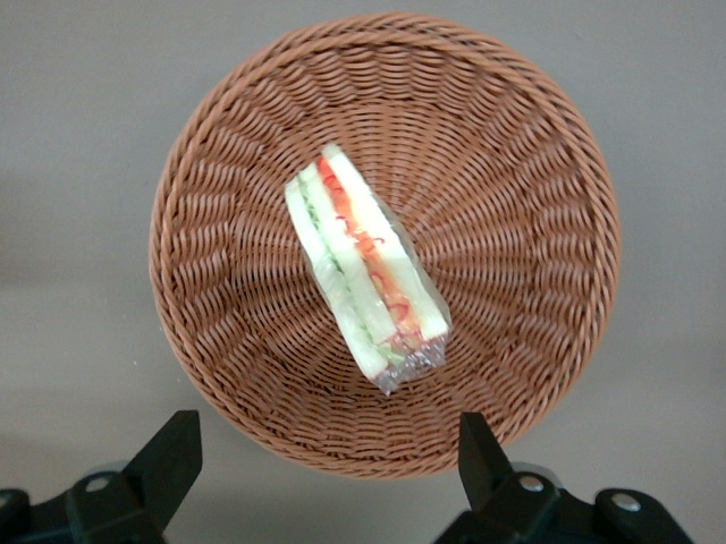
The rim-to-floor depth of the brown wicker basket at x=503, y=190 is 4.5 cm.
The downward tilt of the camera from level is 81 degrees.
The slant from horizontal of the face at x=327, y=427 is 56 degrees.
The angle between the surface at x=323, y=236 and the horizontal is 43 degrees.
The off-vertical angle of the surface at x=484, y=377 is 35 degrees.
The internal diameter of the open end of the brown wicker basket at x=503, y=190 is 27.3 cm.
